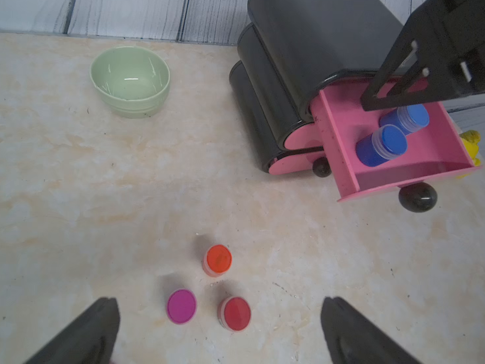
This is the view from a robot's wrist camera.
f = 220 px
| the orange can @ (x=217, y=257)_width (m) | 0.037 |
| the orange can @ (x=217, y=257) distance from viewpoint (m) | 0.259 |
